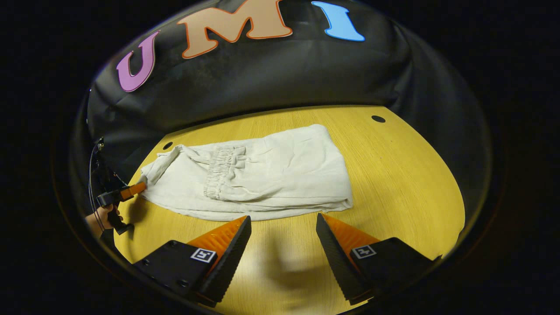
Prompt: How much distance lies between the surface at (236, 179) and the surface at (349, 135), point to point, in centimeters? Answer in a sentence.
Response: The Euclidean distance from the surface at (236, 179) to the surface at (349, 135) measures 30.7cm.

Prompt: Could you check if the trousers at pixel (271, 170) is closer to the camera than 50cm?
Response: yes

Prompt: I want the one farther from the camera, the surface at (349, 135) or the surface at (281, 148). Answer in a sentence.
Response: Measured from the camera, the farther of the surface at (349, 135) and the surface at (281, 148) is the surface at (349, 135).

Prompt: How far into the scene is the surface at (376, 137), counting from the camera, in centimeters? Answer in a sentence.
Response: Seen from the camera, the surface at (376, 137) lies at a depth of 32.0cm.

